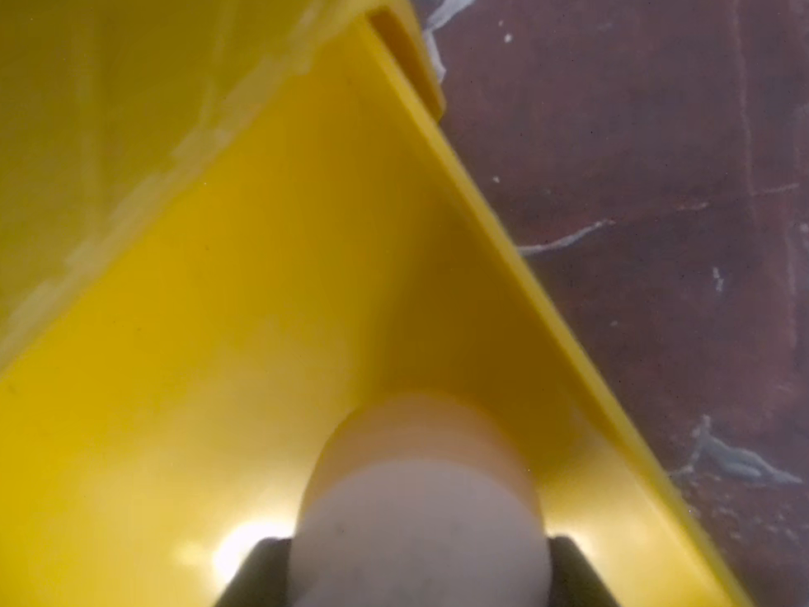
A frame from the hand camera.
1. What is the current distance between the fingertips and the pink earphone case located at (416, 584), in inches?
Approximately 0.6 inches
